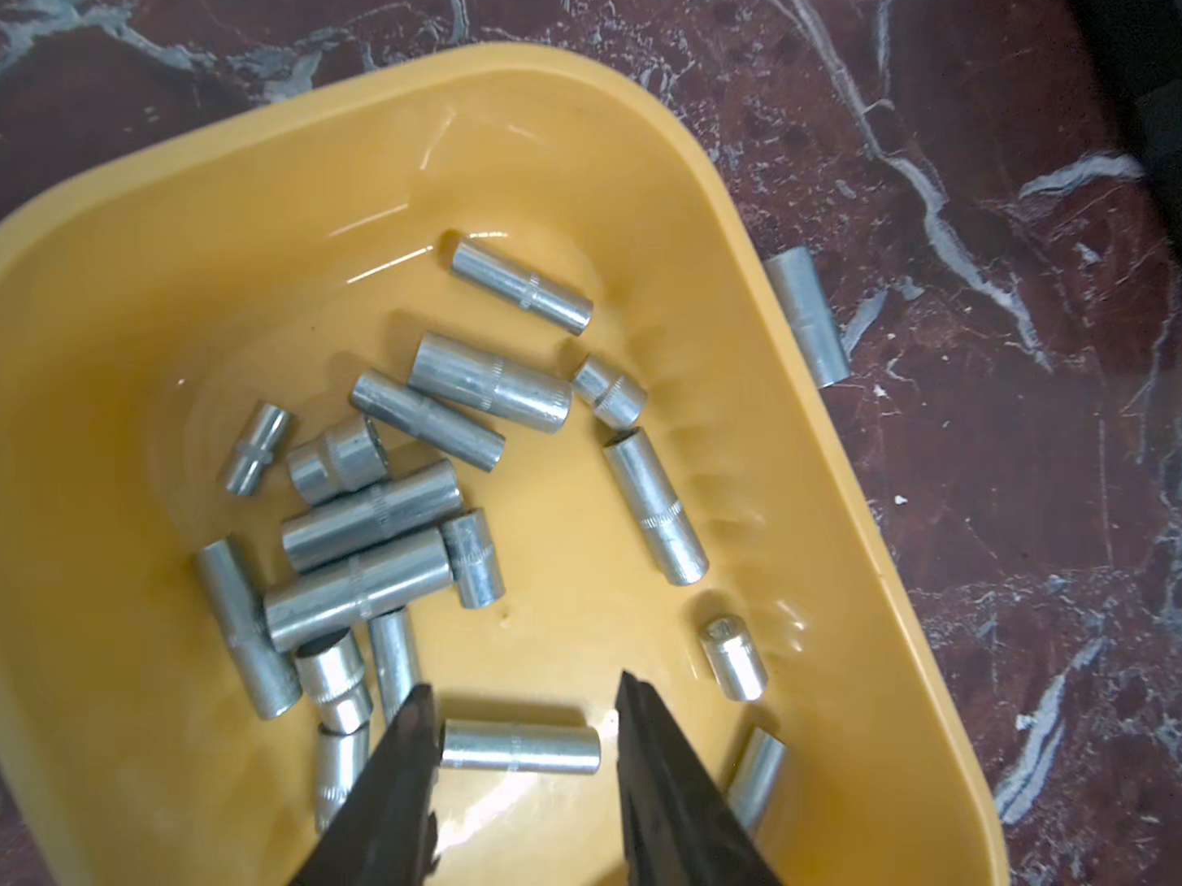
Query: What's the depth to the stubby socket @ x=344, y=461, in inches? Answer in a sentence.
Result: From where the picture was taken, the stubby socket @ x=344, y=461 is about 5.7 in away.
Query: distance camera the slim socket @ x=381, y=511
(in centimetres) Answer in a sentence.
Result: The slim socket @ x=381, y=511 lies at roughly 14.9 cm from the camera.
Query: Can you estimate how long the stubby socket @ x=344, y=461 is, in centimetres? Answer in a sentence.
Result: The object referred to as the stubby socket @ x=344, y=461 is roughly 2.5 cm long.
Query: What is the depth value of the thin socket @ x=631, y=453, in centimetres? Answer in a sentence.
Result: Relative to the camera, the thin socket @ x=631, y=453 sits at a depth of 17.2 cm.
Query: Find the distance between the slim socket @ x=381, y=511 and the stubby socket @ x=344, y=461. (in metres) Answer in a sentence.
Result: The actual distance between the slim socket @ x=381, y=511 and the stubby socket @ x=344, y=461 is close to 0.017 m.
